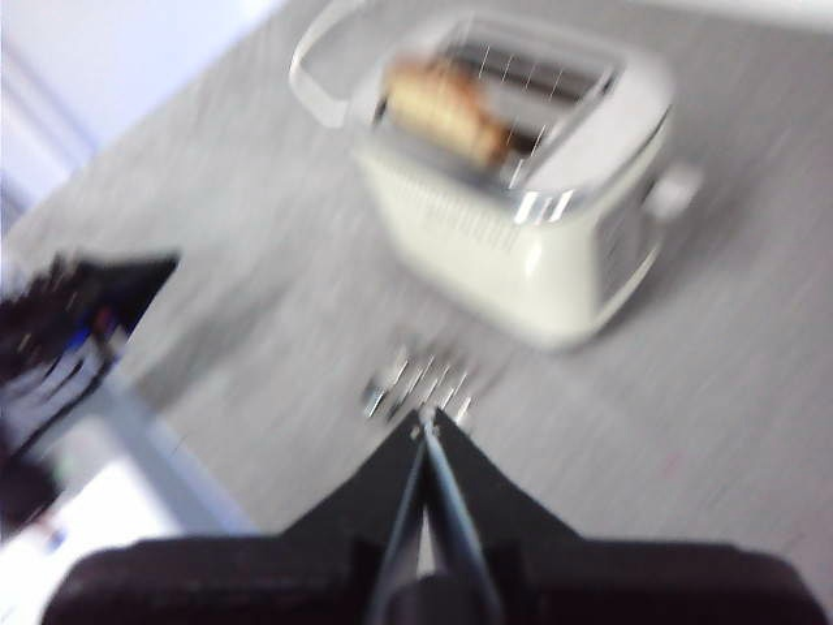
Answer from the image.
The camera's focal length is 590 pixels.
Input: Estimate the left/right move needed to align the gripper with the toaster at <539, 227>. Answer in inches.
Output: Right 2.9 in.
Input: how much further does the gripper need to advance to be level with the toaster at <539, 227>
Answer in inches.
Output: 11.0 in.
